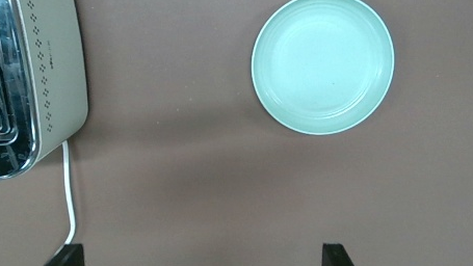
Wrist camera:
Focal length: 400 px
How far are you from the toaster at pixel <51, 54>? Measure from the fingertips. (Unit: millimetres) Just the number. 362
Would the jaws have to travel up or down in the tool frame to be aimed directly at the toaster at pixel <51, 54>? up
